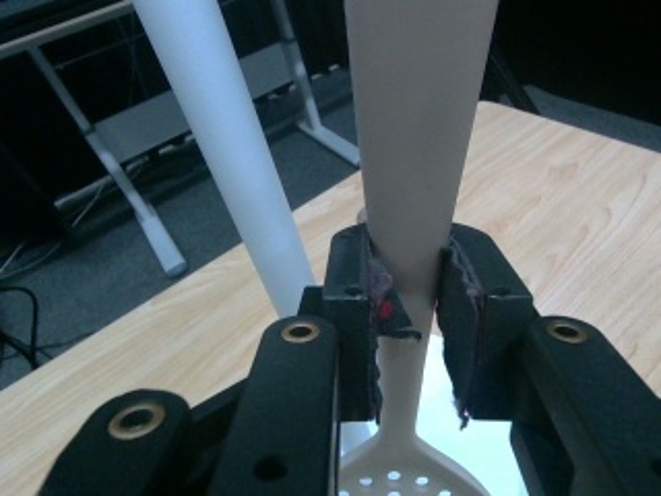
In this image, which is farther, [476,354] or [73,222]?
[73,222]

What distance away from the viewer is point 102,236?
1614 millimetres

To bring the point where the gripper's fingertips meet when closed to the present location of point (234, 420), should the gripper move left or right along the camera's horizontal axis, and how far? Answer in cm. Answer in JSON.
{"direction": "left", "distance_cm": 3.1}

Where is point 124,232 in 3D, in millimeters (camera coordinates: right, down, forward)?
(-704, -53, 1603)

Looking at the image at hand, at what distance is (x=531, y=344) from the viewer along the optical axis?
0.231 feet

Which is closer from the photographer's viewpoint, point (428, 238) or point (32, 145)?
point (428, 238)

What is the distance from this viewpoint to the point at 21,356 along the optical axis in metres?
1.260

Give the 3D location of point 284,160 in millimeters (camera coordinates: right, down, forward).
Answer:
(-174, -337, 1744)

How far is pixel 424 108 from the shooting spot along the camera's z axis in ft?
0.224

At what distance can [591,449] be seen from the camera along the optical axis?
0.050 meters

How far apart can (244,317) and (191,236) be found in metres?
1.192

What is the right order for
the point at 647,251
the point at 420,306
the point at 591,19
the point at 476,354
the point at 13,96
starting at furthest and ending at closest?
the point at 13,96 → the point at 591,19 → the point at 647,251 → the point at 420,306 → the point at 476,354

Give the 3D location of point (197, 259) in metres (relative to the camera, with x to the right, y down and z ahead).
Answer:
(-0.414, 0.036, 1.445)

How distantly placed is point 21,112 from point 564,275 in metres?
1.824

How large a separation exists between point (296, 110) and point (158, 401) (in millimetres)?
1975

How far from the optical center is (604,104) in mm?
1522

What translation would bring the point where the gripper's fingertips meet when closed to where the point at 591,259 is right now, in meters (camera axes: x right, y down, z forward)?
(0.202, 0.008, 0.251)

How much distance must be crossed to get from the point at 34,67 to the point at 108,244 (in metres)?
0.631

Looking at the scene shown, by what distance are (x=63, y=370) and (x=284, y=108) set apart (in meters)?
1.698

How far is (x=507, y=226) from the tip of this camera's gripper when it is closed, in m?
0.340

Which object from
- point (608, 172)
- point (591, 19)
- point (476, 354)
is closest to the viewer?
point (476, 354)

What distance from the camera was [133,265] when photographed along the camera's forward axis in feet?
4.777

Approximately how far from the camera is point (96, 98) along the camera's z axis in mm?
1544

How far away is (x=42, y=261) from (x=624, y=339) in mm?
1742

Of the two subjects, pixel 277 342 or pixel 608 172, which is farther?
pixel 608 172

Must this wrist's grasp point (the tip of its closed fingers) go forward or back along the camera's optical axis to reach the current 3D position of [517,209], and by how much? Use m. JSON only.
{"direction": "forward", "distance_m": 0.316}

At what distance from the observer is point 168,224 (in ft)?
5.331
